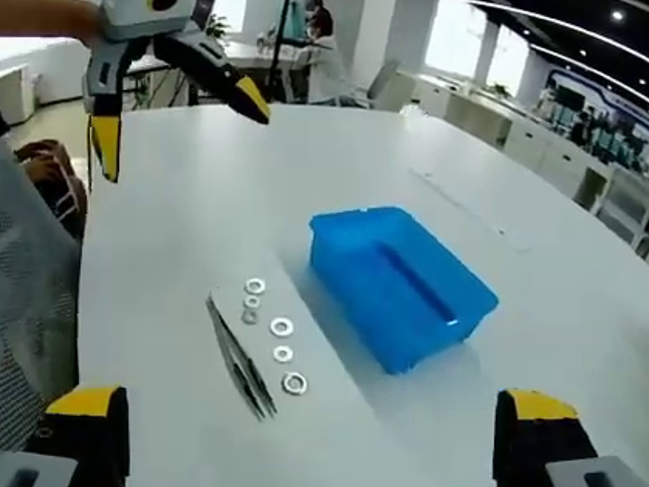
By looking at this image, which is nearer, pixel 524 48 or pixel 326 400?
pixel 326 400

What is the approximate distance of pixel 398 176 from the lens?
611 mm

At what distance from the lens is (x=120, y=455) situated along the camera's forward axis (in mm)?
62

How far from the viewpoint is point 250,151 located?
578 millimetres

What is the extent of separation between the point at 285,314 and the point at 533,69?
6828 millimetres

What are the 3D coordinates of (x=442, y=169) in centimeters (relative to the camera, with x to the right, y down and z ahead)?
(27.1, -16.9, 70.5)

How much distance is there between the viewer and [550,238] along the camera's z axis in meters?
0.552

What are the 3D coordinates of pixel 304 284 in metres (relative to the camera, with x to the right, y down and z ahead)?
(-0.020, 0.041, 0.327)

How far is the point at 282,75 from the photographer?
2274mm

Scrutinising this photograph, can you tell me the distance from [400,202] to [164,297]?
1.255ft

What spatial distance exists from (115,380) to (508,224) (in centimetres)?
63.6

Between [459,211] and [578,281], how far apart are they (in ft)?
0.848

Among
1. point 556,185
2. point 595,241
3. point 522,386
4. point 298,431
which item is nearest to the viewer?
point 298,431

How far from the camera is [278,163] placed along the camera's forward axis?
21.83 inches

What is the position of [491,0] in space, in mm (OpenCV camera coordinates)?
(2712, -3886, 3652)

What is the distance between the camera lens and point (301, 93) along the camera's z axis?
240.6 cm

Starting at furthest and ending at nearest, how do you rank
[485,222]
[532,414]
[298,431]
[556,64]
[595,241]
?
[556,64]
[595,241]
[485,222]
[298,431]
[532,414]

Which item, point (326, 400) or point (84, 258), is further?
point (84, 258)

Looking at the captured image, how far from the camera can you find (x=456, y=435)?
0.214 m

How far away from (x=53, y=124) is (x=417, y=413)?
3.854 meters

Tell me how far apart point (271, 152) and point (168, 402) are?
48.4 cm

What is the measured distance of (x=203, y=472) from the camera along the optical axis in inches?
6.37
